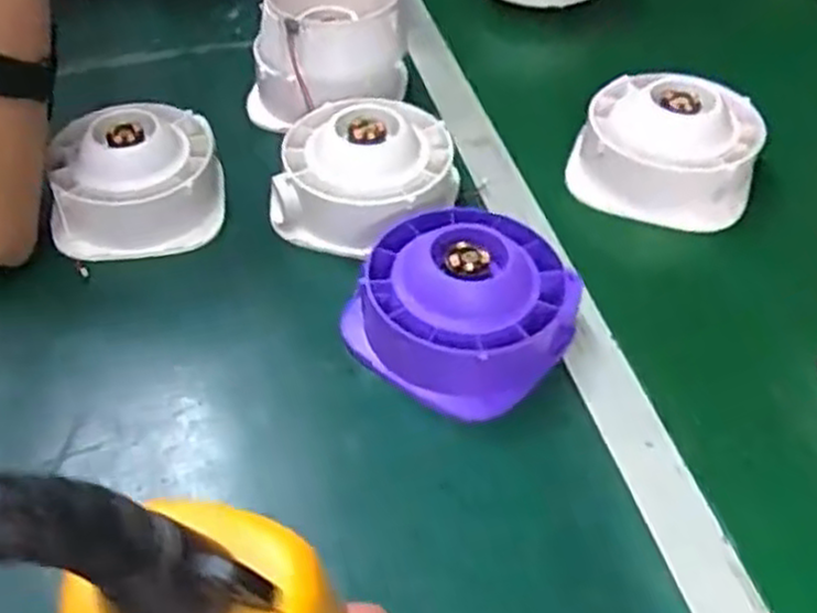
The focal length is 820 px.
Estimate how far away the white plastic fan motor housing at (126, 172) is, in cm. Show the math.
Endpoints: (48, 179), (225, 179)
True size ≈ 13.7 cm
Size in the image = 225 - 48 = 177 px
Depth = focal length × true size / size in the image = 820 × 13.7 / 177 = 63.5 cm
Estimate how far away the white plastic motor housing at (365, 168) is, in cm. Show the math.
Endpoints: (271, 179), (460, 178)
True size ≈ 14.2 cm
Size in the image = √((460 - 271)² + (179 - 178)²) = 189 px
Depth = focal length × true size / size in the image = 820 × 14.2 / 189 = 61.6 cm
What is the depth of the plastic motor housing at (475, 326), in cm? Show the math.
Endpoints: (374, 245), (556, 364)
True size ≈ 14.2 cm
Size in the image = √((556 - 374)² + (364 - 245)²) = 217 px
Depth = focal length × true size / size in the image = 820 × 14.2 / 217 = 53.7 cm
